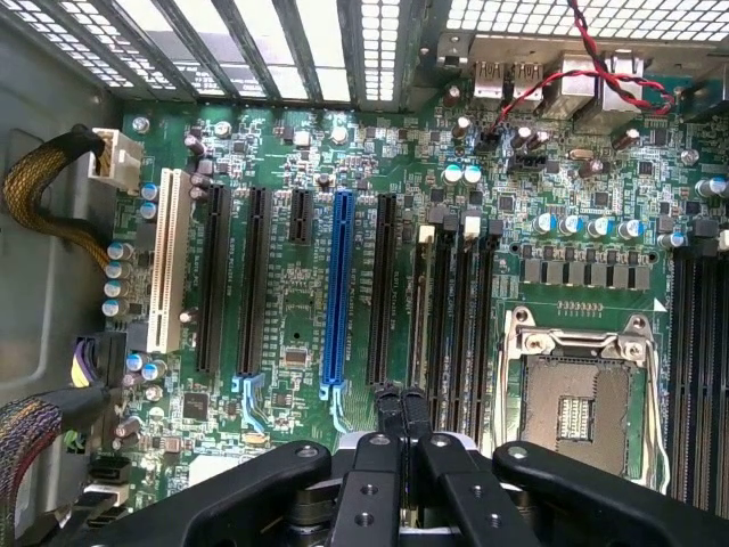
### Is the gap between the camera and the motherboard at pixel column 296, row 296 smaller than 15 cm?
no

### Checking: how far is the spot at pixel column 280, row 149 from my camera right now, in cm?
About 22.1 cm from the camera.

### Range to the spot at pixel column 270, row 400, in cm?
Maybe 21.7 cm.

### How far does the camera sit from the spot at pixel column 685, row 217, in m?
It's roughly 0.214 m from the lens.

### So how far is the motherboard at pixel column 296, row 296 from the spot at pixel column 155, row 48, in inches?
It's about 4.7 in.

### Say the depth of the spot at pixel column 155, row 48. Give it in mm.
Depth: 175 mm.

